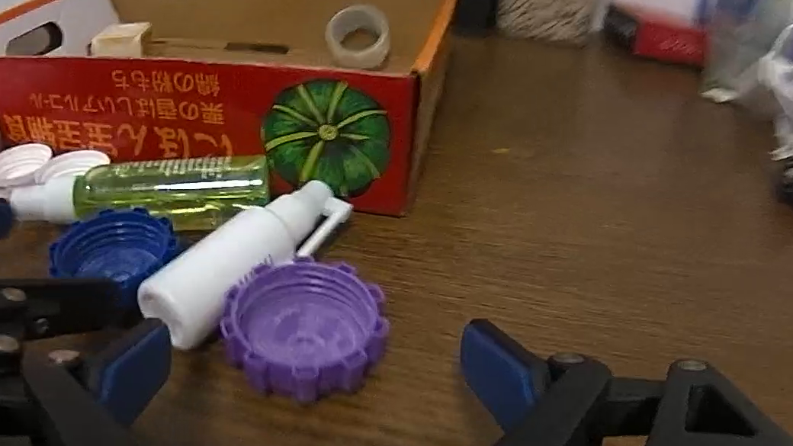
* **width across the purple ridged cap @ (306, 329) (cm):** 5
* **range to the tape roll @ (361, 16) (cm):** 43
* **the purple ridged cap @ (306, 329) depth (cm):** 18
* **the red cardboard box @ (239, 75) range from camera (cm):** 24
